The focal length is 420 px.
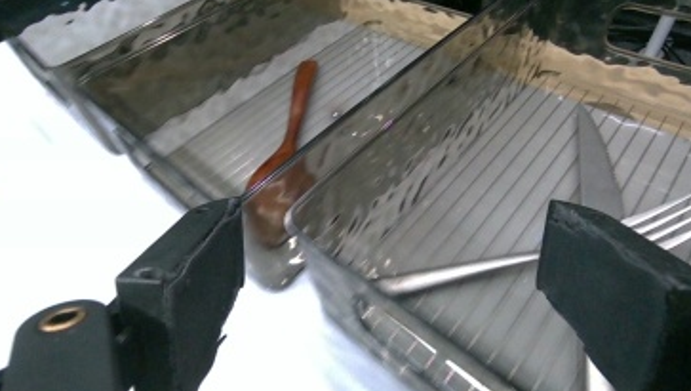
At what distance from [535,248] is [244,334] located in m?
0.158

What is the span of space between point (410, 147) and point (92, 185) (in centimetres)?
22.7

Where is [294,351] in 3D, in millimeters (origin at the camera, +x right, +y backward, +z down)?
(-25, -200, 75)

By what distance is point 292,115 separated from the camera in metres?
0.301

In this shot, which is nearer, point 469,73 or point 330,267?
point 330,267

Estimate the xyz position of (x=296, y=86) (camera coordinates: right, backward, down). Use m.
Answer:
(-0.038, -0.321, -0.084)

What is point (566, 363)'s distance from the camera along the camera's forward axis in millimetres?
183

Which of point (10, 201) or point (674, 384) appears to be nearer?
point (674, 384)

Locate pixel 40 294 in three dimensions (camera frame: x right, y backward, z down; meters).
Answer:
(-0.175, -0.239, 0.057)

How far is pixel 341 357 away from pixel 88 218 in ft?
0.637

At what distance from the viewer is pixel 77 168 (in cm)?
30.6

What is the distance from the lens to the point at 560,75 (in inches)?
12.20

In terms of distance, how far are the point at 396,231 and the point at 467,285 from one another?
0.160 ft

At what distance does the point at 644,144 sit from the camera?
0.261 m

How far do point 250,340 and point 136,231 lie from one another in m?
0.111

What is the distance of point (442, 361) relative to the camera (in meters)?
0.131

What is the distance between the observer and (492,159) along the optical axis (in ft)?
0.869

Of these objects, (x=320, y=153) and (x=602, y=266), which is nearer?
(x=602, y=266)

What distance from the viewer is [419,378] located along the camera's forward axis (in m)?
0.165

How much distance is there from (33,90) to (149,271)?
42.7 centimetres

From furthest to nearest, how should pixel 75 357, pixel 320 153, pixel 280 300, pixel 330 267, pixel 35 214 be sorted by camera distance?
pixel 35 214
pixel 280 300
pixel 320 153
pixel 330 267
pixel 75 357

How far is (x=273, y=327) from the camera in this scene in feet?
0.685

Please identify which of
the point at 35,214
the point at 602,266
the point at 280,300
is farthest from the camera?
the point at 35,214
